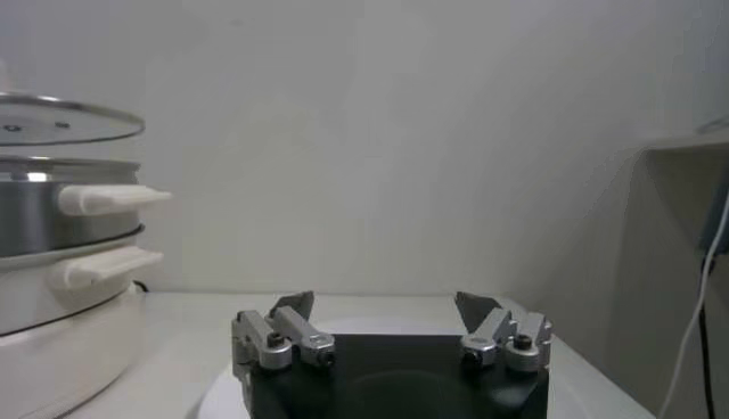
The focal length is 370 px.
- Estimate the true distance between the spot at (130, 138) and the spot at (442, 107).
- 537 millimeters
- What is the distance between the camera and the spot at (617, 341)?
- 688 millimeters
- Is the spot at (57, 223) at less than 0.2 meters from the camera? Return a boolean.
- false
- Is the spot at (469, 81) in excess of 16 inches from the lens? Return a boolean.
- true
